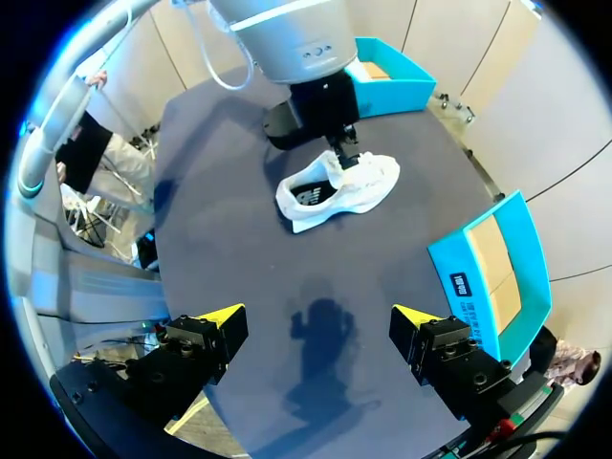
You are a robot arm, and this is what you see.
From the camera, how far is the surface at [321, 402]? Measure in m.
Answer:
Depth: 0.334 m.
For this image, determine the depth of the surface at [403, 252]. Measure in m.
Answer:
About 0.423 m from the camera.
Which is closer to the camera if you compare the surface at [298, 64] and the surface at [374, 335]?
Answer:
The surface at [298, 64], it seems.
What's the distance to the surface at [195, 212] from the camera position? Measure in m.
Answer:
Roughly 0.443 m from the viewpoint.
